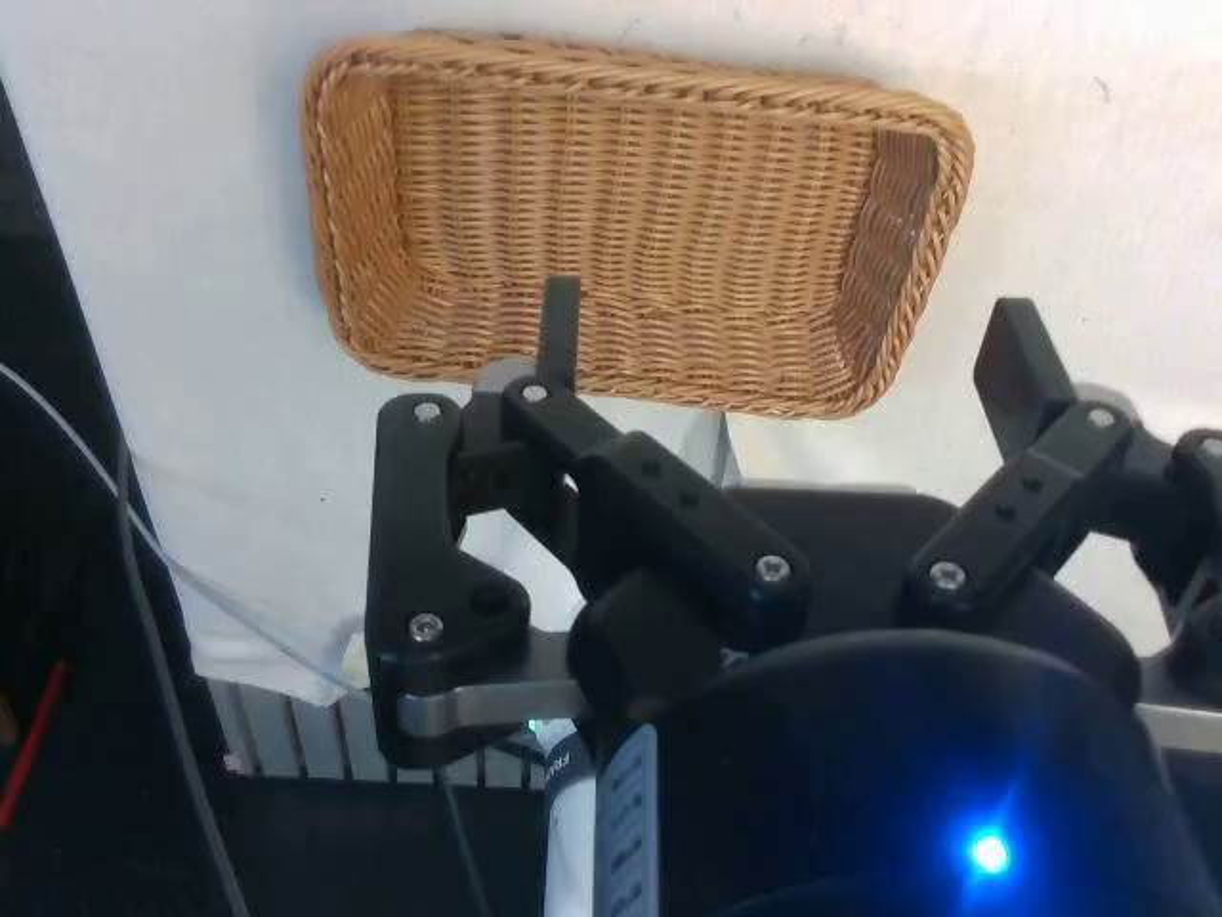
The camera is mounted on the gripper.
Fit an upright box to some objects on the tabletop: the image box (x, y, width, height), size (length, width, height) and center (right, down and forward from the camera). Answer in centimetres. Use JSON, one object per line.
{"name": "brown wicker basket", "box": [304, 32, 668, 384], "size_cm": [29.1, 18.8, 7.2], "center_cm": [0.9, -11.7, 57.6]}

